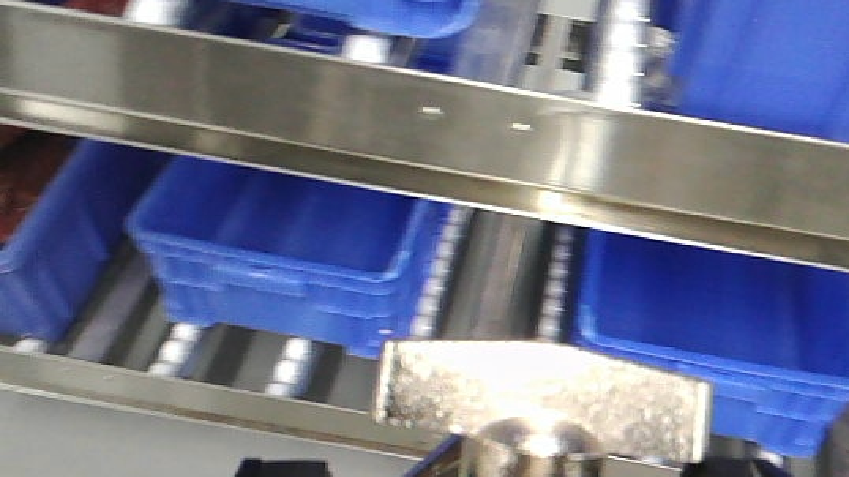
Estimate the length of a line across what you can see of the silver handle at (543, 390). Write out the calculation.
Real span ≈ 1.3 cm
Endpoints: (538, 445), (549, 343)
Span in pixels = √((549 - 538)² + (445 - 343)²) = 103 px
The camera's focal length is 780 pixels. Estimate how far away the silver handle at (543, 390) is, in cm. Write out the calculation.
Depth = focal length × real span / span in pixels = 780 × 1.3 / 103 = 9.8 cm
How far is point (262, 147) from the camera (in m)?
0.510
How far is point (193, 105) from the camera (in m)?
0.501
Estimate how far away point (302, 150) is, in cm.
50.8
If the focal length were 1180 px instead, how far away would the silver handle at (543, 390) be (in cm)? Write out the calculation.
Depth = focal length × real span / span in pixels = 1180 × 1.3 / 103 = 14.9 cm
